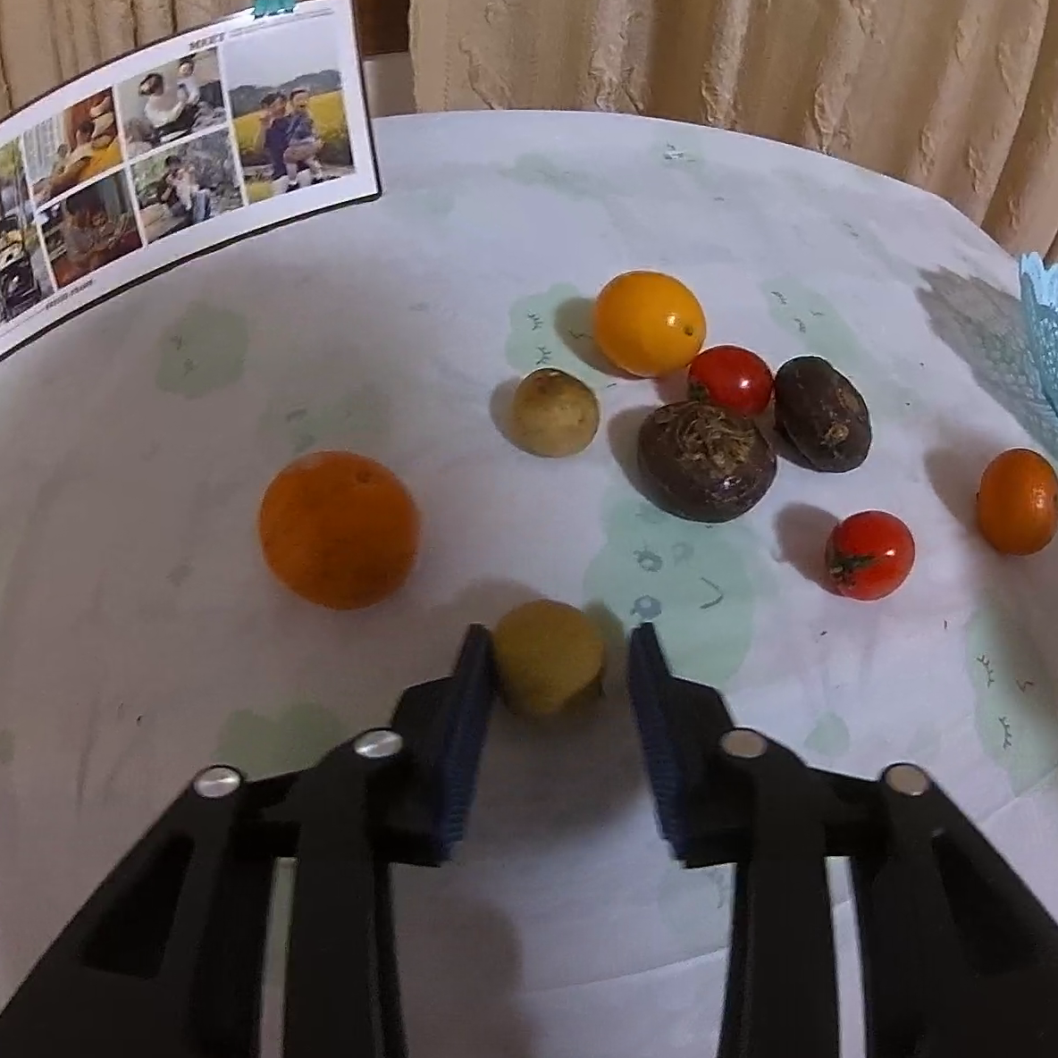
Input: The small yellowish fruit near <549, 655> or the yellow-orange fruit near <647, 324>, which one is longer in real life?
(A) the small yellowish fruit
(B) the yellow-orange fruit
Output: B
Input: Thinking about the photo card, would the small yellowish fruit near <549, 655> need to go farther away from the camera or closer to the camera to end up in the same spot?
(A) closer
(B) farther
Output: B
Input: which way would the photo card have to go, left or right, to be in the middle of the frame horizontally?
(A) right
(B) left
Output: A
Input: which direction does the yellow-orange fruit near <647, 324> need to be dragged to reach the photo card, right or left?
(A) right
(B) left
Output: B
